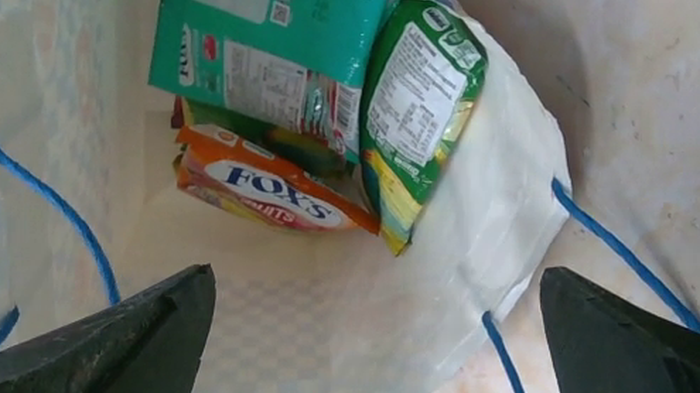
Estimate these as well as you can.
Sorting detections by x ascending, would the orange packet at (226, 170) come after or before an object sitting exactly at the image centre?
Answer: Before.
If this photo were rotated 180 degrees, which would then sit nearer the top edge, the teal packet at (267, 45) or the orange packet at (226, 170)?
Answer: The orange packet.
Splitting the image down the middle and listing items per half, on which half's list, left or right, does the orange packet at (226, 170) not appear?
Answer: Right.
